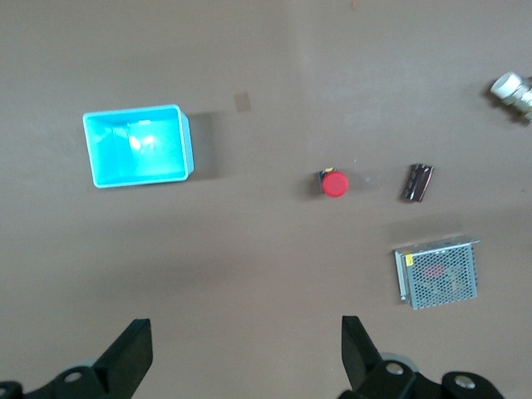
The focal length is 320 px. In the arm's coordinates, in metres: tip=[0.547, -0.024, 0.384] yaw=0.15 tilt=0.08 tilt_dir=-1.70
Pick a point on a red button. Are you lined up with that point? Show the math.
Red button: at (334, 184)
Going straight down, the gripper lands at: (268, 200)
Gap right in the picture ≈ 0.099 m
Gap up in the picture ≈ 0.036 m
Picture right, in the arm's axes = (cos(yaw), sin(yaw)) = (cos(0.15), sin(0.15)) = (0.989, 0.149)
Picture up, in the arm's axes = (-sin(yaw), cos(yaw)) = (-0.149, 0.989)
Move = gap right × picture right + gap up × picture up = 0.099 × (0.989, 0.149) + 0.036 × (-0.149, 0.989) = (0.093, 0.050) m
Target = tip + move = (0.547, -0.024) + (0.093, 0.050) = (0.640, 0.026) m
Length of the move = √(0.093² + 0.050²) = 0.106 m
Lined up (within 0.02 m)? 0.106 ≥ 0.02, so no
